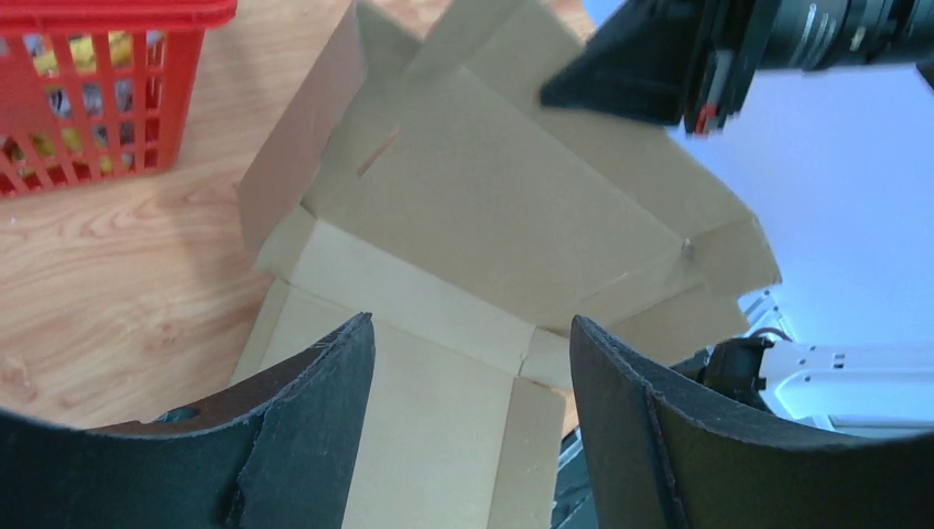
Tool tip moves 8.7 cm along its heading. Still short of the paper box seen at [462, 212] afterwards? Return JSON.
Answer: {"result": true}
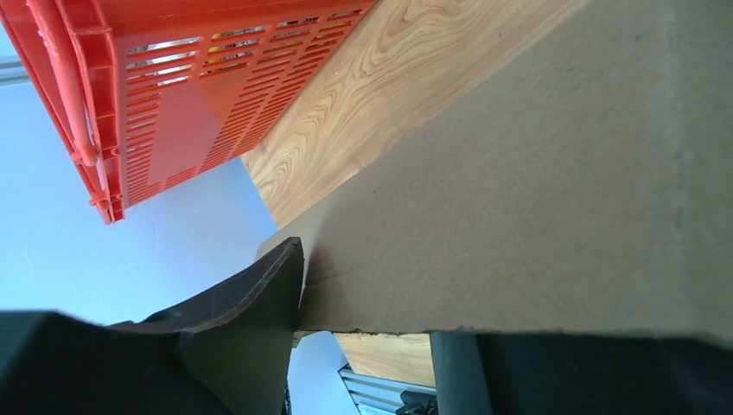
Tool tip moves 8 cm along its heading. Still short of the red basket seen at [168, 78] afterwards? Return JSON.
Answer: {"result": true}
